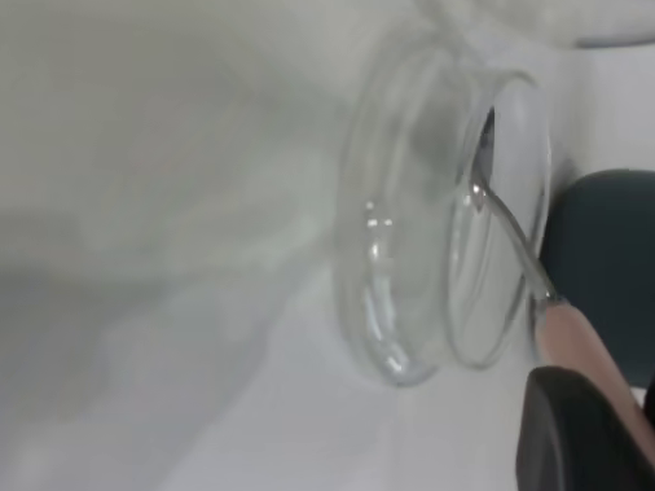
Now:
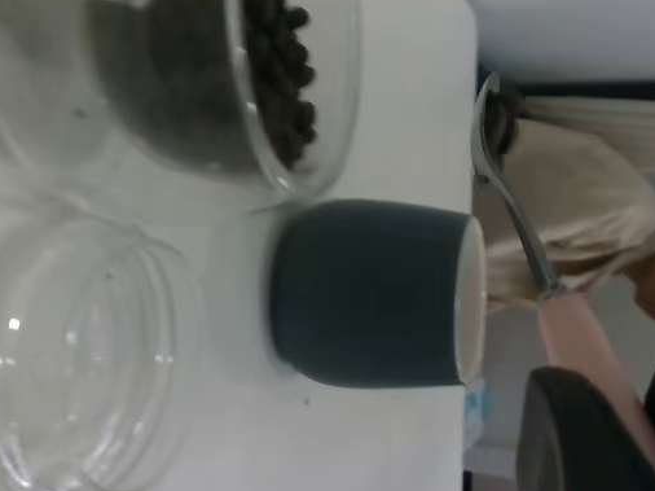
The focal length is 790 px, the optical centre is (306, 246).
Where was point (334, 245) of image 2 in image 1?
[634, 205]
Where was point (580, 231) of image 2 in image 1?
out of view
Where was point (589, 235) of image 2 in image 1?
out of view
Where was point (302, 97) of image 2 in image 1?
out of view
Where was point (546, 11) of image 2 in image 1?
out of view
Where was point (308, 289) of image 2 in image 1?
[597, 249]
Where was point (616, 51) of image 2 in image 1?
out of view
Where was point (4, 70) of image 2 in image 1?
out of view
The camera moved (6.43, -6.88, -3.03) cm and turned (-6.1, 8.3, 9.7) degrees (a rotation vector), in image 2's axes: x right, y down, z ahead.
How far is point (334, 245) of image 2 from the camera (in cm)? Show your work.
Match in image 1: (634, 205)
Lens distortion: small
Corrected for the turn = (634, 205) rotated by (6.1, -8.3, -9.7) degrees = (493, 80)
Disparity in y = 80 − 245 = -165 px
Pixels from centre = 80 − 246 = -166 px
Depth = (focal length × move down − pixels from centre × move ahead) ÷ disparity = (790 × (-6.88) − (-166) × (-3.03)) ÷ (-165) = (-5435.2 − 502.98) ÷ (-165) = -5938.18 ÷ (-165) = 36.0 cm
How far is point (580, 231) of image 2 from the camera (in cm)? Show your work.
Match in image 1: out of view, so can't triangulate
Estimated depth ≈ 110.3 cm
